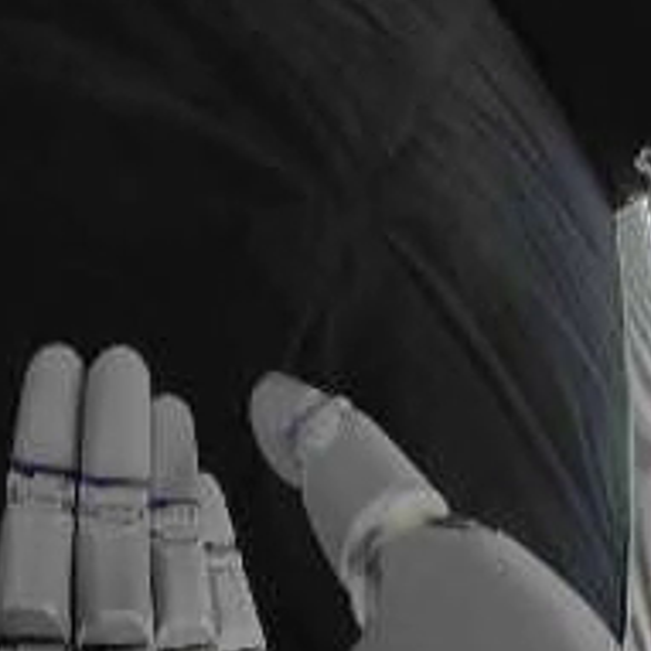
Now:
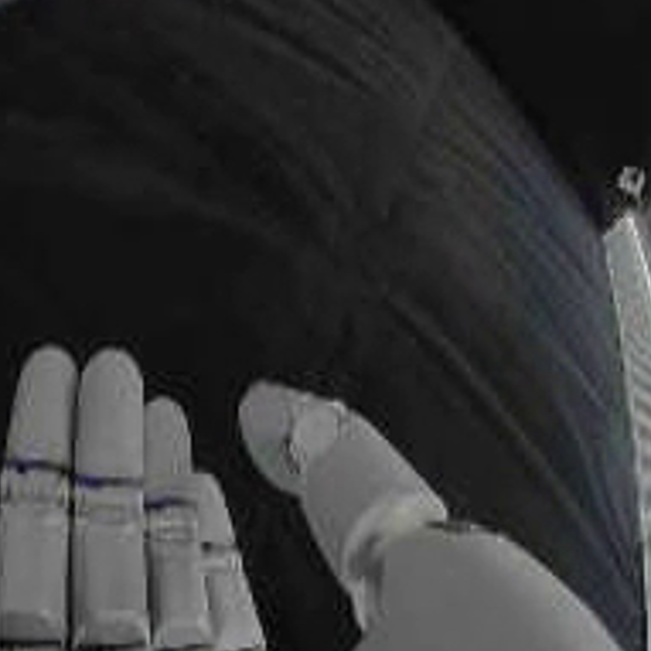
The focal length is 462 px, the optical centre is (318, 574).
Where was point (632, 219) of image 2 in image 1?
[646, 201]
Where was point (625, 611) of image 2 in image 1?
[603, 580]
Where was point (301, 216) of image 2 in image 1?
[310, 150]
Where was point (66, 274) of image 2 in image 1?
[69, 184]
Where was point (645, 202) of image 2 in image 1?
out of view
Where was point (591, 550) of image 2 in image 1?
[577, 518]
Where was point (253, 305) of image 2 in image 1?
[256, 231]
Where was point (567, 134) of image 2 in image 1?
[587, 107]
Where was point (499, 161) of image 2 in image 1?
[515, 123]
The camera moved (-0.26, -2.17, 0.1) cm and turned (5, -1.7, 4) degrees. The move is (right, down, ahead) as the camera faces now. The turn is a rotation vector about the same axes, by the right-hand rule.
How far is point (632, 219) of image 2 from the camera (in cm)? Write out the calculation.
In image 1: (646, 201)
Lens distortion: too large to triangulate
Depth by eye ≈ 231.9 cm
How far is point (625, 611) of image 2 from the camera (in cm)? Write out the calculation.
In image 1: (603, 580)
Lens distortion: too large to triangulate
Depth by eye ≈ 149.2 cm
